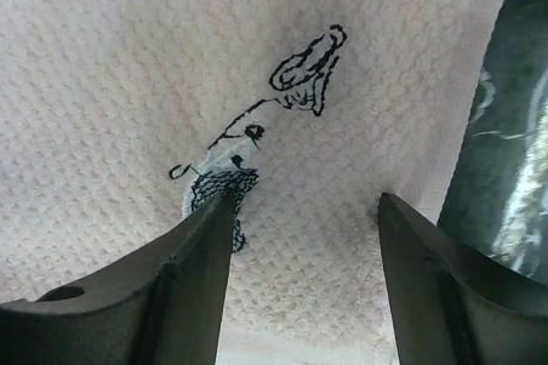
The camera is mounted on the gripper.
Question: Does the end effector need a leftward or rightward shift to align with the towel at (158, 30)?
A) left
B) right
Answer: A

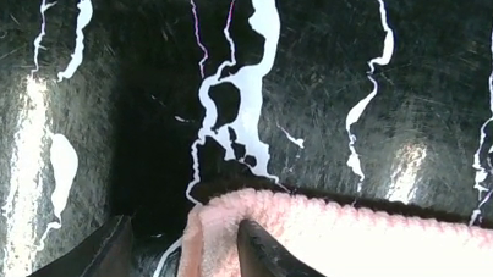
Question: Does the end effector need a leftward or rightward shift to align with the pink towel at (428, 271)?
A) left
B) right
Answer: B

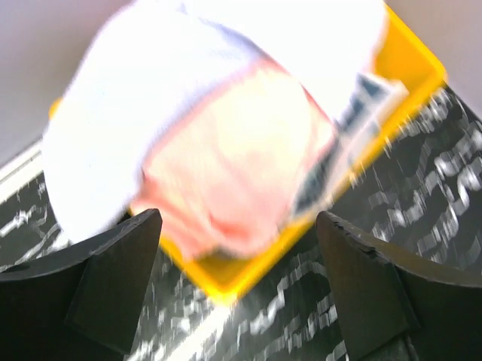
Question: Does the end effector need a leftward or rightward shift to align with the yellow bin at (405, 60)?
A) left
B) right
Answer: B

